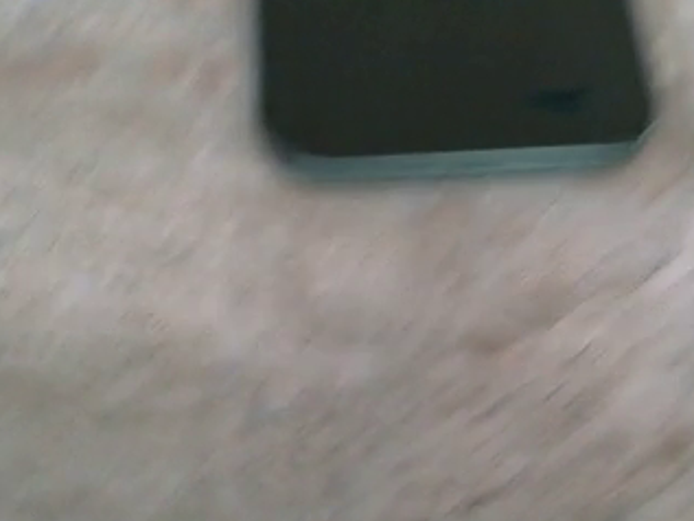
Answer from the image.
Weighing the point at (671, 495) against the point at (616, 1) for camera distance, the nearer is the point at (671, 495).
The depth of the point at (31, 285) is 14.1 cm.
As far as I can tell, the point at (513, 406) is 13.4 cm from the camera.
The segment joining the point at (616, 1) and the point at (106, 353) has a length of 10.9 cm.
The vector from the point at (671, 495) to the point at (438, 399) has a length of 3.8 cm.
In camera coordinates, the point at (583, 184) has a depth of 14.9 cm.
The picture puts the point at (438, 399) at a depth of 13.4 cm.
